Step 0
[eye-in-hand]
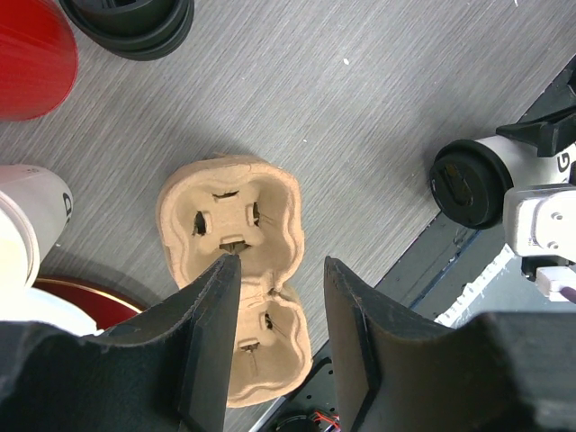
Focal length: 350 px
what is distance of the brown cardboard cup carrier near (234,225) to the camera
In camera coordinates, the brown cardboard cup carrier near (234,225) has a depth of 302 mm.

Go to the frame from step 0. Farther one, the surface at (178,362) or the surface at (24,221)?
Out of the surface at (178,362) and the surface at (24,221), the one further from the camera is the surface at (24,221).

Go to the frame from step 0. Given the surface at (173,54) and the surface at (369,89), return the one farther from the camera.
Measured from the camera, the farther of the surface at (173,54) and the surface at (369,89) is the surface at (369,89).

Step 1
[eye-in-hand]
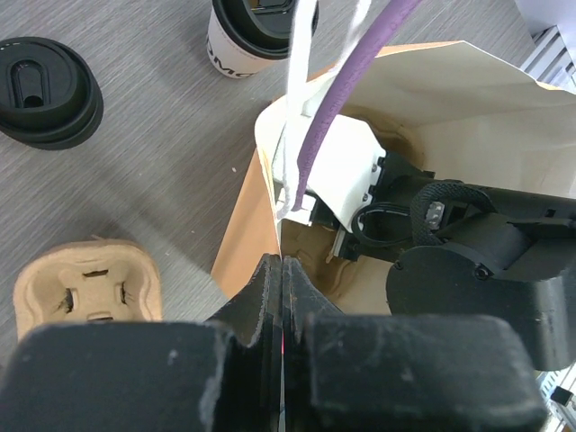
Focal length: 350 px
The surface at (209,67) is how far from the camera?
The picture puts the surface at (209,67) at a depth of 372 mm.

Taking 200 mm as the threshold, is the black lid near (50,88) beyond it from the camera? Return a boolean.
True

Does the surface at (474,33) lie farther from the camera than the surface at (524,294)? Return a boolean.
True

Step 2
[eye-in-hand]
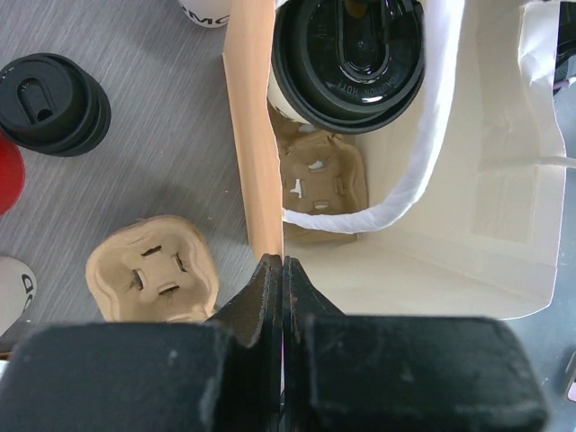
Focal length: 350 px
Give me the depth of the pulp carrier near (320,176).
In camera coordinates, the pulp carrier near (320,176) has a depth of 389 mm.

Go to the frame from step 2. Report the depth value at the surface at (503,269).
The surface at (503,269) has a depth from the camera of 223 mm.

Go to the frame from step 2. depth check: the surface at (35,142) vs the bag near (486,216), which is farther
Looking at the surface at (35,142) and the bag near (486,216), the one further back is the surface at (35,142).

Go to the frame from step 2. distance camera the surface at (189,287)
Relative to the camera, the surface at (189,287) sits at a depth of 358 mm.

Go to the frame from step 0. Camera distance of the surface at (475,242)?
From where the picture was taken, the surface at (475,242) is about 416 mm away.

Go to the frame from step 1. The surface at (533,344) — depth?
Measured from the camera, the surface at (533,344) is 121 mm away.

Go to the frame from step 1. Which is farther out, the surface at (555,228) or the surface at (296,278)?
Of the surface at (555,228) and the surface at (296,278), the more remote from the camera is the surface at (555,228).

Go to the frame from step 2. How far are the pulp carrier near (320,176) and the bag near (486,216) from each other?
Between the pulp carrier near (320,176) and the bag near (486,216), the distance is 185 mm.

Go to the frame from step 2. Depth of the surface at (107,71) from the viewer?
The surface at (107,71) is at a depth of 349 mm.

